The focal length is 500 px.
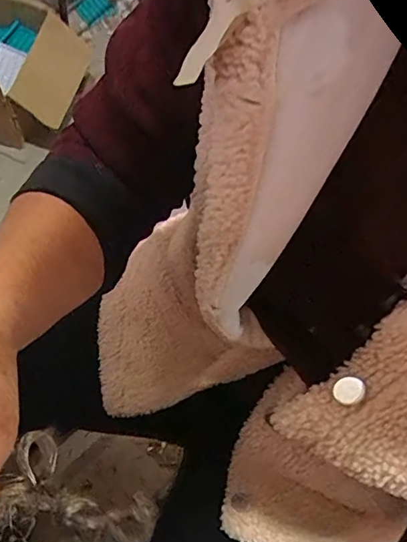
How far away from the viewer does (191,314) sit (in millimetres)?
440

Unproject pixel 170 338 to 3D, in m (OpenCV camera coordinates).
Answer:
(-0.033, 0.067, 0.465)

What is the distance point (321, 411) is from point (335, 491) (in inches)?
5.50

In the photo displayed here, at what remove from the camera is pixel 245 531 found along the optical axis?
418 mm

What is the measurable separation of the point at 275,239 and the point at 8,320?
0.461 ft

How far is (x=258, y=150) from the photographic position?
0.242 m

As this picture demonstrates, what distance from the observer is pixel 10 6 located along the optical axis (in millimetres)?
1692

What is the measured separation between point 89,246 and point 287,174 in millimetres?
137

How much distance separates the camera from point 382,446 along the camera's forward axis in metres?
0.269

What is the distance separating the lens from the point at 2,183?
1.221 metres

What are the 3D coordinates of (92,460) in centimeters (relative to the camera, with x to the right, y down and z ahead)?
(-22.4, 38.9, 94.1)

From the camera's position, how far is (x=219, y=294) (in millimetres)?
291

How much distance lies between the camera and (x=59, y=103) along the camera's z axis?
1.288 metres

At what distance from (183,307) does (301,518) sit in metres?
0.206

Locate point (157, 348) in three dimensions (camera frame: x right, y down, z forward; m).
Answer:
(-0.045, 0.076, 0.466)

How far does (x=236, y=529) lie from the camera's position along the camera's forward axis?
42.0 centimetres
